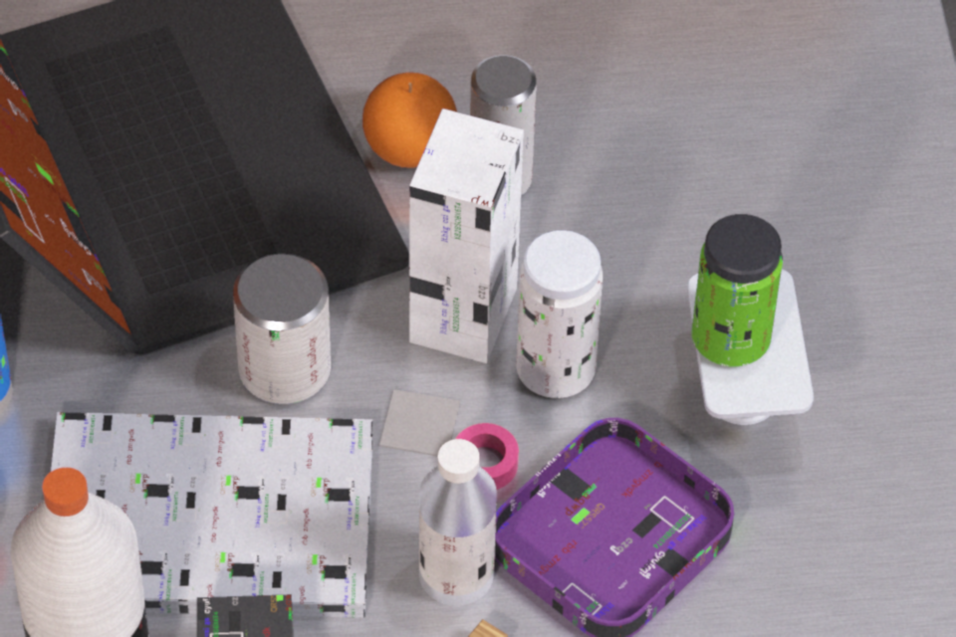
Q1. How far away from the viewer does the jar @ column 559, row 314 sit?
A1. about 8.7 ft

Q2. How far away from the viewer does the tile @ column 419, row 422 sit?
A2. about 9.0 ft

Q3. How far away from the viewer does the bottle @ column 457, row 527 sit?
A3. about 8.3 ft

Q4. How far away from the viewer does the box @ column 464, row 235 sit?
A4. about 8.7 ft

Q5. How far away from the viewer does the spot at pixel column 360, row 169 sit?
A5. about 9.4 ft

